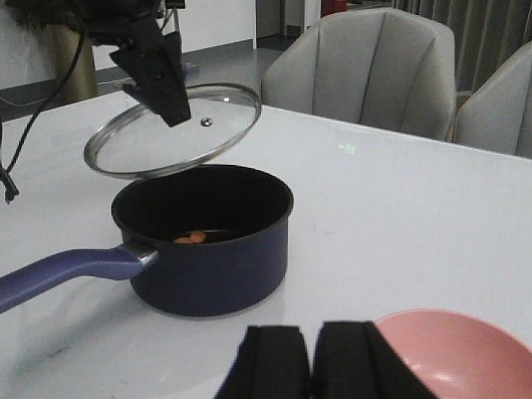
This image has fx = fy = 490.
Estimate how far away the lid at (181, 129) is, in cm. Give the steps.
Actual size ~ 16.7 cm
Edges: (86, 162), (260, 103)
Size in pixels = sqrt((260 - 86)**2 + (162 - 103)**2) = 184 px
Distance = focal length * actual size / size in pixels = 490 * 16.7 / 184 = 44.5 cm
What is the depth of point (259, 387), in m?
0.08
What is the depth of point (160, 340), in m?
0.43
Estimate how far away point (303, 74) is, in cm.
123.8
